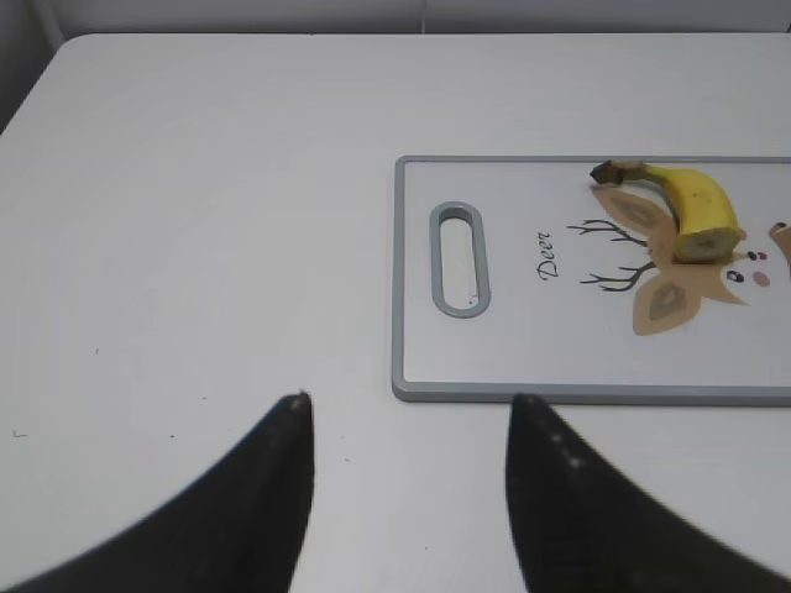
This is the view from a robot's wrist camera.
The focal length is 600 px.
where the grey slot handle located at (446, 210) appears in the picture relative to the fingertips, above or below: Above
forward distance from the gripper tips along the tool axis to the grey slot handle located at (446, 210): 36.1 cm
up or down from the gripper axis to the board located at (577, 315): Down
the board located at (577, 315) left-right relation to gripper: Right
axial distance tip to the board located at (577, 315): 27.2 cm
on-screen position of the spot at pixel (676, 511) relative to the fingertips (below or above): Below
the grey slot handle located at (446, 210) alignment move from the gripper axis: Right: 3.3 cm and down: 4.4 cm
